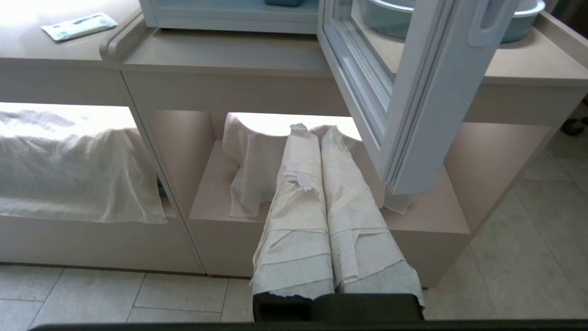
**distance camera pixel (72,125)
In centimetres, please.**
90.4 centimetres.

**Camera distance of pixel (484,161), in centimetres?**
84.4 centimetres.

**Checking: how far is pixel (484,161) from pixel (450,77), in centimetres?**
74.0 centimetres.

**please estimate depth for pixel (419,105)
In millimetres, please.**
249 millimetres.

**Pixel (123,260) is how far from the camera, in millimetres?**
1134 millimetres.

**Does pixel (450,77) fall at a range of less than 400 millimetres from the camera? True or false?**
True.

